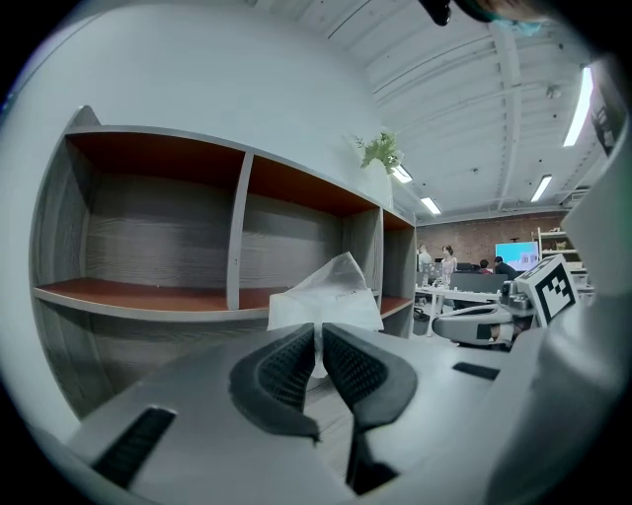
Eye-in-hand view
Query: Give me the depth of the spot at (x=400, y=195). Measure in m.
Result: 3.228 m.
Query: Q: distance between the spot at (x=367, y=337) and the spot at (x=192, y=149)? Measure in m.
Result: 0.274 m.
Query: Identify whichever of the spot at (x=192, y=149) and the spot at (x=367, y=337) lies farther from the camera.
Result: The spot at (x=192, y=149).
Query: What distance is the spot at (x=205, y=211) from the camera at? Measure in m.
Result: 0.241 m.
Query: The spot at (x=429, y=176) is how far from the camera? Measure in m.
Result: 2.352 m.
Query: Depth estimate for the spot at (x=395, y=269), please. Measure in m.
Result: 0.538 m.
